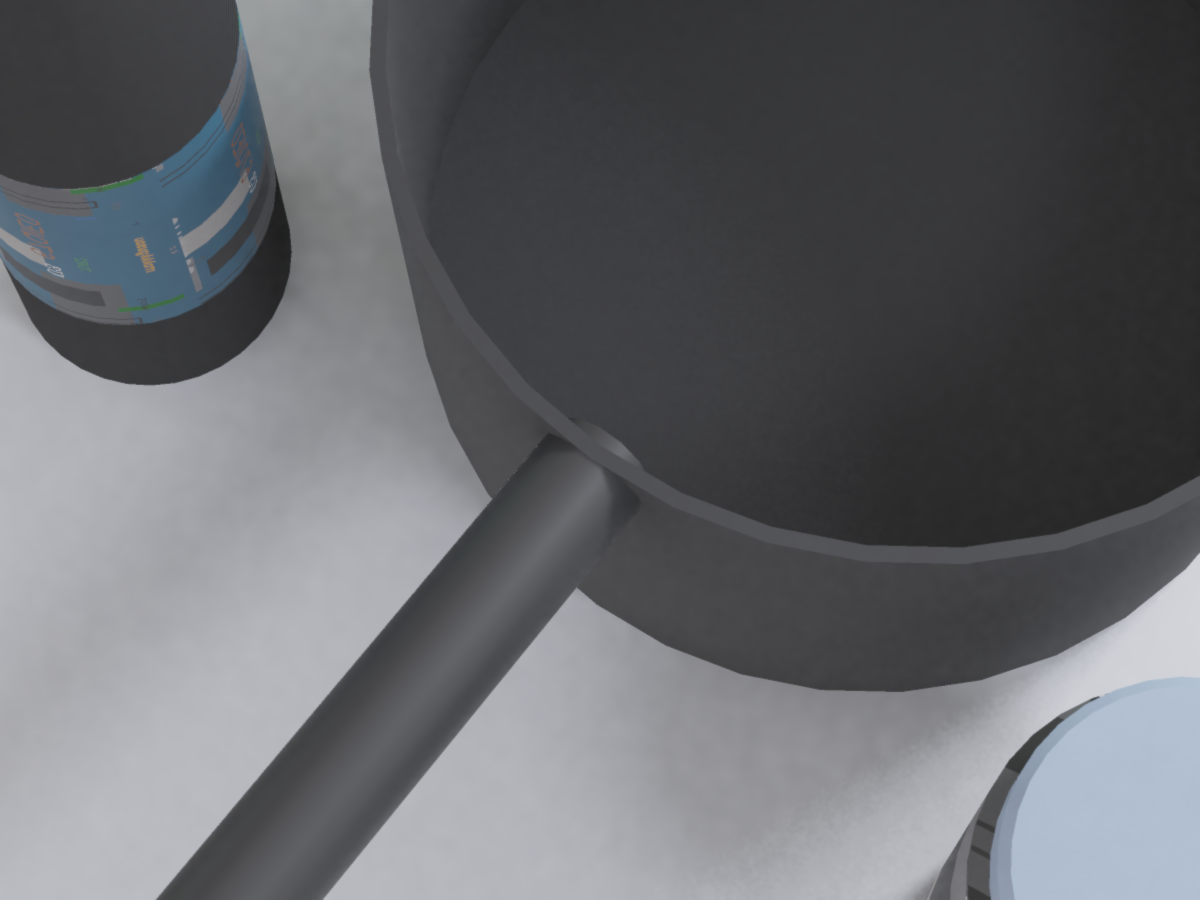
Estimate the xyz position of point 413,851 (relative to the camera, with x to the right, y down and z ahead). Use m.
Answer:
(-0.038, 0.083, 0.680)

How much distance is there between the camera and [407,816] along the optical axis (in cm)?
68.2

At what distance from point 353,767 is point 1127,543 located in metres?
0.147

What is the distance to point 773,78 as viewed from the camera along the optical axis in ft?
2.382

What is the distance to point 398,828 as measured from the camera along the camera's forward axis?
681mm

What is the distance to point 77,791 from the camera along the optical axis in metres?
0.683

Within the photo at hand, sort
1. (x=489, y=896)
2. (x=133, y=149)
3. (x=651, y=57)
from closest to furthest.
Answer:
(x=133, y=149) → (x=489, y=896) → (x=651, y=57)

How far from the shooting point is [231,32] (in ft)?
1.958

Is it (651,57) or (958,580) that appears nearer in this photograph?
(958,580)

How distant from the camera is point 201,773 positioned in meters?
0.684

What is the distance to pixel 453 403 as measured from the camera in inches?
26.49

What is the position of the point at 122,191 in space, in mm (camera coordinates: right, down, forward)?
(-87, -47, 604)

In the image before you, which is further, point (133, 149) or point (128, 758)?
point (128, 758)

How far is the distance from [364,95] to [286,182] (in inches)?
1.04

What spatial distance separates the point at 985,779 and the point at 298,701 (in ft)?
0.471

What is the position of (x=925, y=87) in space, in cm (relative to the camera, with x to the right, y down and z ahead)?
(7.1, -8.0, 72.6)

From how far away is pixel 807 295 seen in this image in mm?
711

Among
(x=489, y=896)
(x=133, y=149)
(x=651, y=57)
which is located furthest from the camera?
(x=651, y=57)

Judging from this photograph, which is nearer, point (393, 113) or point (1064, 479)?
point (393, 113)

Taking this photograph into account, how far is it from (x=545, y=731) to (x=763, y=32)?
163mm

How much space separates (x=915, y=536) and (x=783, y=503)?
2.9 centimetres

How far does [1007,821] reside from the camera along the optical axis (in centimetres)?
54.7

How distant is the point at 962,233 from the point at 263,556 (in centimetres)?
16.6
